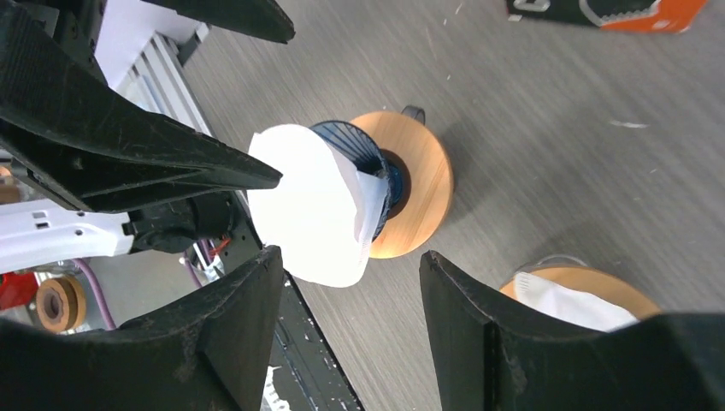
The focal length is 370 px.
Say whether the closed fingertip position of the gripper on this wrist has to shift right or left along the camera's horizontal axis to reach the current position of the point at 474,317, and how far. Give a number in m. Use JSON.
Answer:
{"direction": "right", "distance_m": 0.028}

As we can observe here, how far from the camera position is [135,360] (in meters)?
0.05

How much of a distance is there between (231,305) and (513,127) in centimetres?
32.3

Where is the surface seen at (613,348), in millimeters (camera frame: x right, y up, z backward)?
(29, -16, -42)

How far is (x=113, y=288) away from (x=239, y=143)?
386mm

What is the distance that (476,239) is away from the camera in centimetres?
36.1

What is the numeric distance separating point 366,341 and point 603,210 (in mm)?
272

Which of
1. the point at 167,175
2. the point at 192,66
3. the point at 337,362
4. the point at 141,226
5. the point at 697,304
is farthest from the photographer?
the point at 192,66

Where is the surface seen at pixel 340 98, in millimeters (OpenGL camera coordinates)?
(-20, 129, -426)

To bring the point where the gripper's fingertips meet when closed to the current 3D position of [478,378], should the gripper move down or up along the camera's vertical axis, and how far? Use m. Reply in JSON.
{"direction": "down", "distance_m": 0.018}

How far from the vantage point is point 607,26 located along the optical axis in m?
0.30

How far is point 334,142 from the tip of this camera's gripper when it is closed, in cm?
13.4

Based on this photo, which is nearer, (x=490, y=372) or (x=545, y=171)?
(x=490, y=372)

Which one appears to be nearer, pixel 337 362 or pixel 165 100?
pixel 337 362

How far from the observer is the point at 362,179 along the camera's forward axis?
219 mm

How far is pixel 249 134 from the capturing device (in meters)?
0.49

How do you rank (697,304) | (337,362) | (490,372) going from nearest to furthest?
(490,372) < (697,304) < (337,362)

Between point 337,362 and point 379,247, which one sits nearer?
point 379,247

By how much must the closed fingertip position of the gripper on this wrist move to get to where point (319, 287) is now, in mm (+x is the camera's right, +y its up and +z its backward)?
(-44, -76, -300)

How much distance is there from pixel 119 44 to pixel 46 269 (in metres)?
0.41

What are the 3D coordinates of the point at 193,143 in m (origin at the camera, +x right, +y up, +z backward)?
(-0.060, 0.024, -0.135)

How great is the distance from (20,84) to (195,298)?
0.06 m

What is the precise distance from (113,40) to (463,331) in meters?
0.67

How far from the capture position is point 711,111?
27.6 cm

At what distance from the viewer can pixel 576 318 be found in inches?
6.77

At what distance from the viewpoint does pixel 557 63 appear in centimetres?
32.2

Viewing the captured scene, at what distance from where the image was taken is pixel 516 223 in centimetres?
34.3
